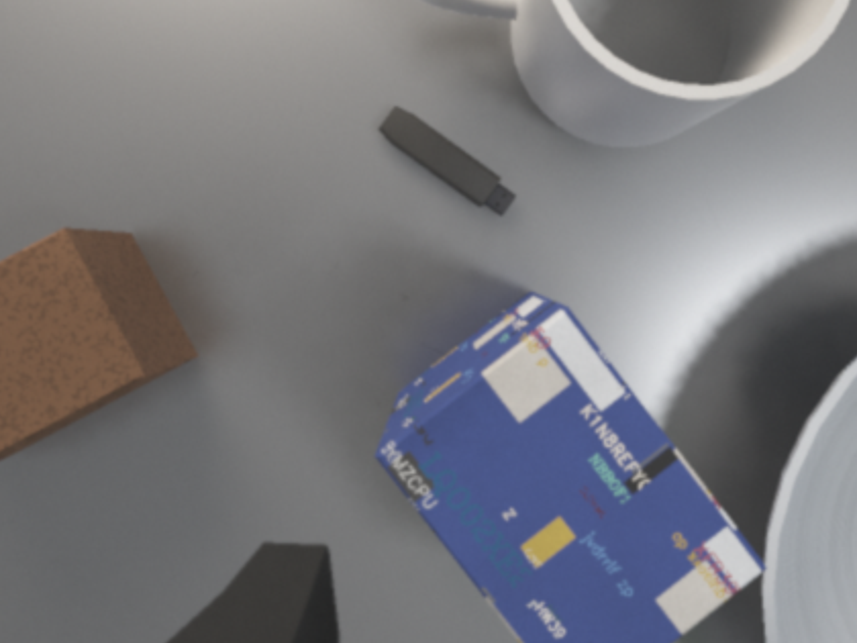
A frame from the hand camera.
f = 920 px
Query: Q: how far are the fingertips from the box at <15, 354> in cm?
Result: 20.9cm.
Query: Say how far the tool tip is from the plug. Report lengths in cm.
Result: 21.4cm.
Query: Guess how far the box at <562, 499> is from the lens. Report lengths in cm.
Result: 19.8cm.
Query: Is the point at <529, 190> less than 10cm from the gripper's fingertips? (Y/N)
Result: N.
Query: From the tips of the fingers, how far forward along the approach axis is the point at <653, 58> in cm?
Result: 22.9cm.
